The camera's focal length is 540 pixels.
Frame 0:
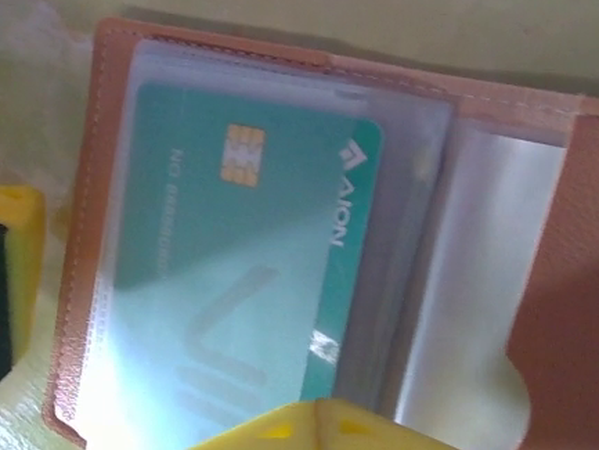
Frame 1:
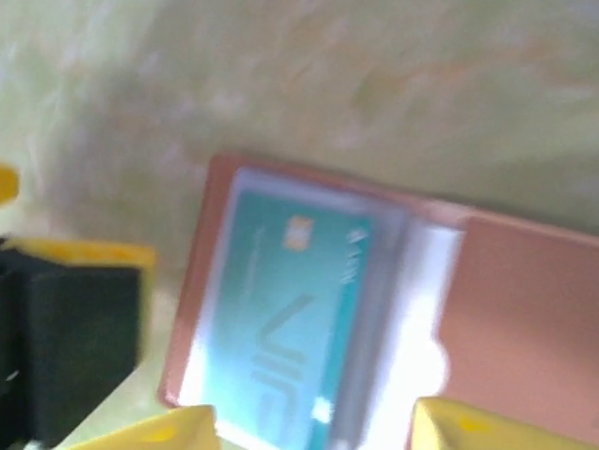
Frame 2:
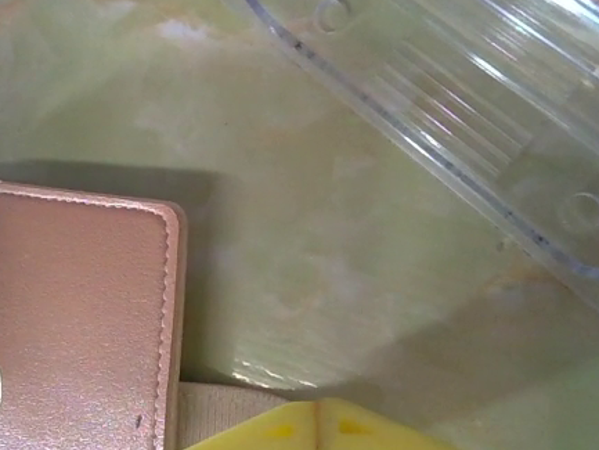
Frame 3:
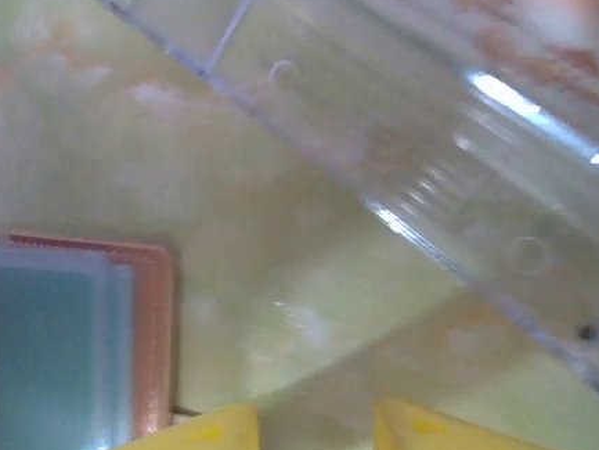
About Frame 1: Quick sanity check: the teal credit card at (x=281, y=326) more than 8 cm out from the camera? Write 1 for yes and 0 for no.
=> 1
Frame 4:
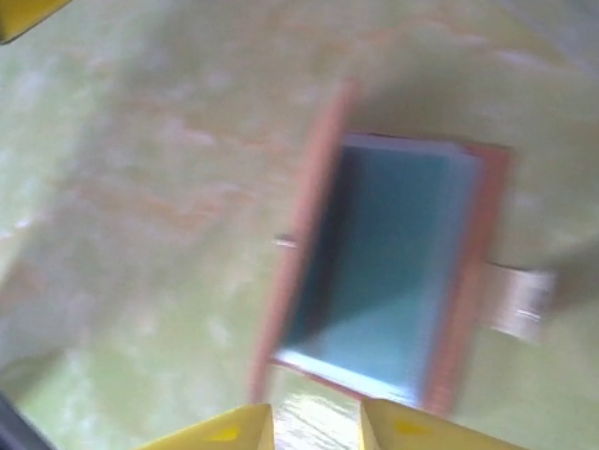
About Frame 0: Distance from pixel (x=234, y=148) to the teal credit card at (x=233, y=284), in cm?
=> approximately 2.7 cm
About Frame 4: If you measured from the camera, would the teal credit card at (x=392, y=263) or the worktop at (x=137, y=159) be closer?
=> the teal credit card
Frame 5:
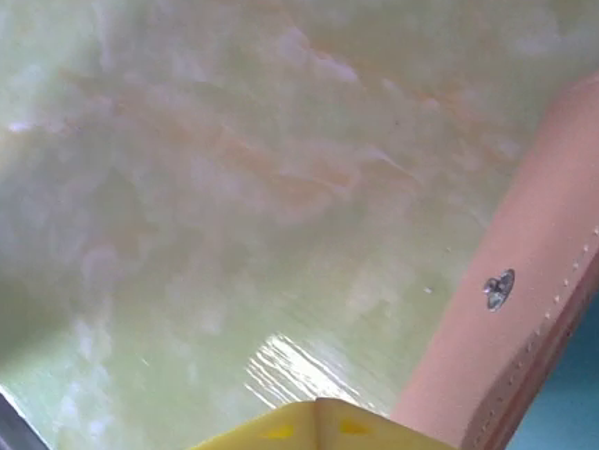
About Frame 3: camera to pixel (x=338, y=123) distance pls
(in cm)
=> approximately 11.4 cm
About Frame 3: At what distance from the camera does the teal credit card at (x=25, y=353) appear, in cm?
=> approximately 14.4 cm
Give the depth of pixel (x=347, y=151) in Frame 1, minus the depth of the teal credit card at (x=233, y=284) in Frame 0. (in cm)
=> 8.6 cm
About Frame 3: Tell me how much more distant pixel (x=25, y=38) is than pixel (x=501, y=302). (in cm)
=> approximately 5.0 cm
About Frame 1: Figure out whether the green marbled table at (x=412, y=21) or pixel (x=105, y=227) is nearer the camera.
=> the green marbled table at (x=412, y=21)
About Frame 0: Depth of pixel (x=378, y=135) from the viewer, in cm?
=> approximately 9.4 cm
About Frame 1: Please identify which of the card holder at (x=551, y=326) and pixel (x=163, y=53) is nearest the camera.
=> the card holder at (x=551, y=326)
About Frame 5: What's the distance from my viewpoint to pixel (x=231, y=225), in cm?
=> approximately 19.6 cm
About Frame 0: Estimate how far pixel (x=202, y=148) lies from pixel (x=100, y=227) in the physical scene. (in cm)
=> approximately 4.3 cm
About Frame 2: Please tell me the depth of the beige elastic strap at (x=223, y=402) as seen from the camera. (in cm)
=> approximately 12.6 cm
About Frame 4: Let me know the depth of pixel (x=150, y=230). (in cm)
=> approximately 28.6 cm
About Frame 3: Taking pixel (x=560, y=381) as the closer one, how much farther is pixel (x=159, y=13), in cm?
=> approximately 3.4 cm
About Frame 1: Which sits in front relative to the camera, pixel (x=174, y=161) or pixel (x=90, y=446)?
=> pixel (x=90, y=446)
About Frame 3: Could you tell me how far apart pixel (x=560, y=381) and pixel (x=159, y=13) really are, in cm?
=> approximately 12.0 cm
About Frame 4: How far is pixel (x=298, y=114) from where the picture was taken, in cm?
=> approximately 24.5 cm
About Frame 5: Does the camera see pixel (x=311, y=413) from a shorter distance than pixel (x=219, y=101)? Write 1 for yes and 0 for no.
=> 1
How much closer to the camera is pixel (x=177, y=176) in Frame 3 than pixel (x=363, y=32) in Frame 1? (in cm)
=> 6.3 cm
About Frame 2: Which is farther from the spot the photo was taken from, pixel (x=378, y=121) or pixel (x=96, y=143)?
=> pixel (x=96, y=143)
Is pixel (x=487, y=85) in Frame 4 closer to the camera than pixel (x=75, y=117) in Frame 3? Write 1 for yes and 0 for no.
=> 0
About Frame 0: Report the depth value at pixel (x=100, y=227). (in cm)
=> approximately 13.5 cm
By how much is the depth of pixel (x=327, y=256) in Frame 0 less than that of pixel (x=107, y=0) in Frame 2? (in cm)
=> 3.4 cm
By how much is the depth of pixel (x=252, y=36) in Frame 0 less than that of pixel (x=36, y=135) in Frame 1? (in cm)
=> 16.5 cm
